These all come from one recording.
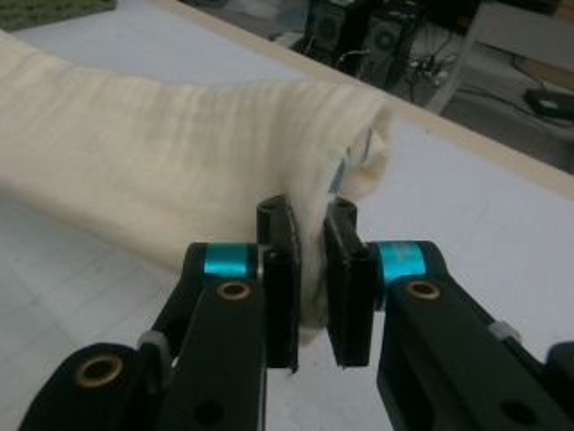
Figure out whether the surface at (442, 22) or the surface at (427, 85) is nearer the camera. Closer: the surface at (427, 85)
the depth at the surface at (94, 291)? Around 19.4 cm.
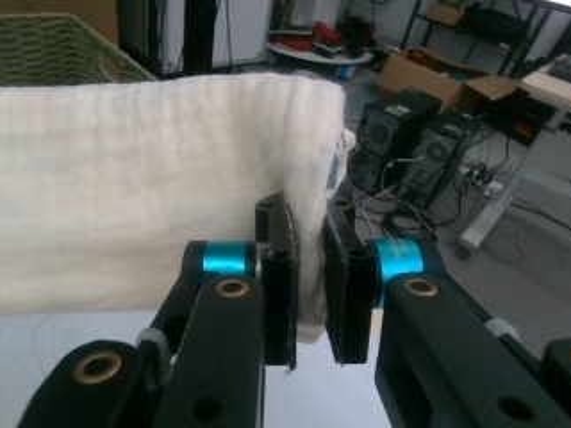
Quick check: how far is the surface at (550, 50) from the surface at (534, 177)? It comes to 88.2 cm.
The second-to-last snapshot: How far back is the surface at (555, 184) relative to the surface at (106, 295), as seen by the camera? 15.9 cm behind.
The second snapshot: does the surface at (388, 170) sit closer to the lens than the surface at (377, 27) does yes
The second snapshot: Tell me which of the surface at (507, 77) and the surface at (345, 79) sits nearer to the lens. Should be the surface at (507, 77).
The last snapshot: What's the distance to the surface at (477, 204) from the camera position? Estimated at 183.2 cm.
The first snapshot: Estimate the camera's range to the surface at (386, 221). Somewhere near 26.3 cm.
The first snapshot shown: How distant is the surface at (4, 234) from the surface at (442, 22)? Somewhere around 295.6 cm.
